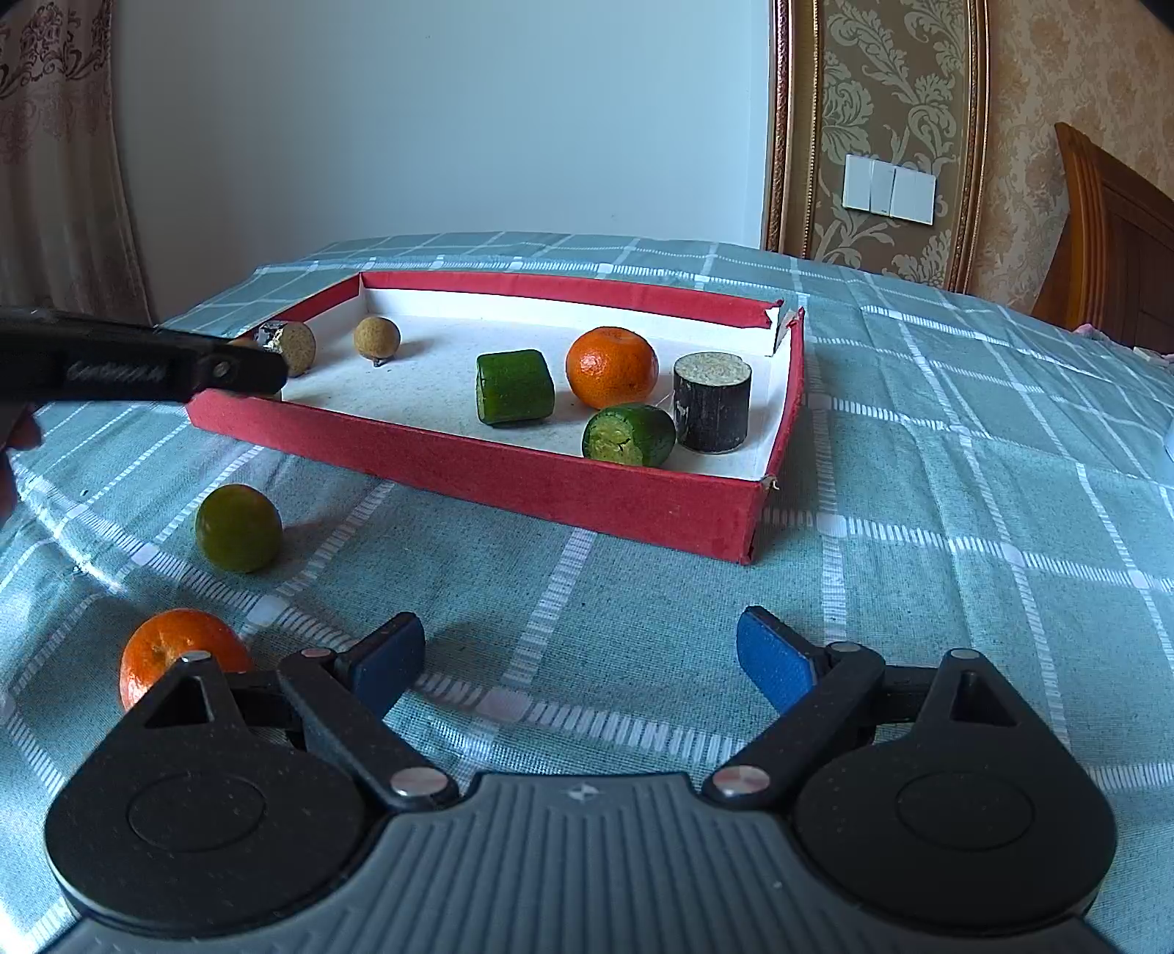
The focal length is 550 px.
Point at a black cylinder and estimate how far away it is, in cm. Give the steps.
Pixel: (712, 402)
Edges: (673, 402), (749, 402)
Size in the image = 749 - 673 = 76 px
Real size ≈ 3.3 cm
Distance from the camera = focal length · real size / size in the image = 550 · 3.3 / 76 = 23.9 cm
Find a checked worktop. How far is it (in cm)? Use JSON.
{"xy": [916, 514], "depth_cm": 20.3}
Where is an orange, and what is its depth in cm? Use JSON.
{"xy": [158, 649], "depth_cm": 11.2}
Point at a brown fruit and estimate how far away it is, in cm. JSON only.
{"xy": [376, 338], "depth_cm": 30.3}
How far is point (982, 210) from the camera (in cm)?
67.8
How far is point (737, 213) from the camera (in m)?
0.803
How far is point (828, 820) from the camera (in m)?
0.046
